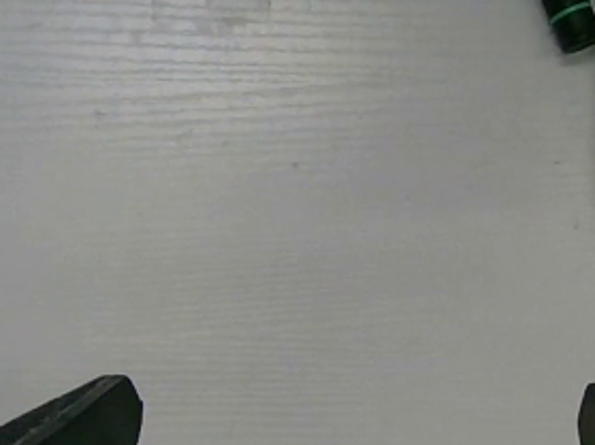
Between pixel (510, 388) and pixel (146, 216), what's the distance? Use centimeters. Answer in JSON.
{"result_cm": 16}
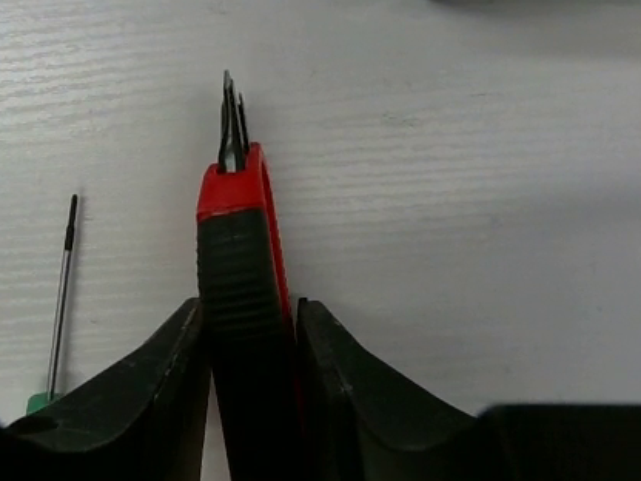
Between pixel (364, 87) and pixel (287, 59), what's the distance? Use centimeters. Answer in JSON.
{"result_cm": 2}
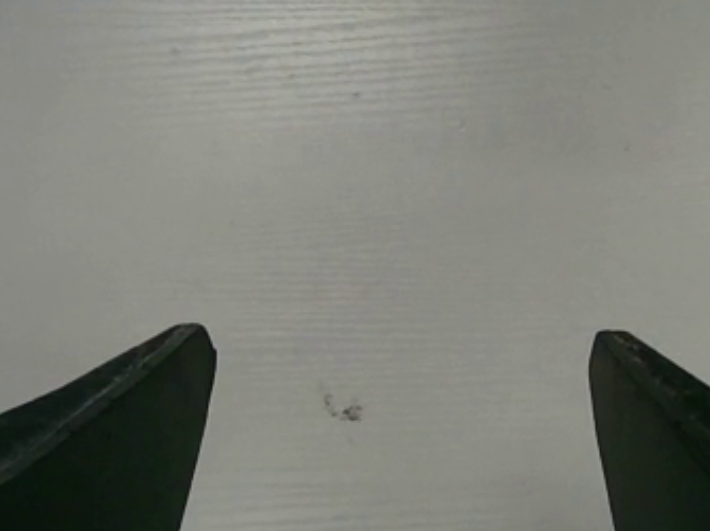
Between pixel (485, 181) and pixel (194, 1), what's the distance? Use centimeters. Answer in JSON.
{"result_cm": 14}
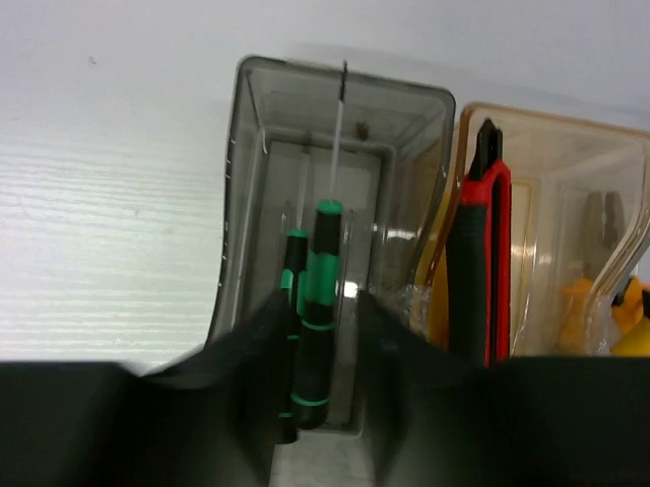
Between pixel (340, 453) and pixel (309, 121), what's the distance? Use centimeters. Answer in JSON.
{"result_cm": 16}
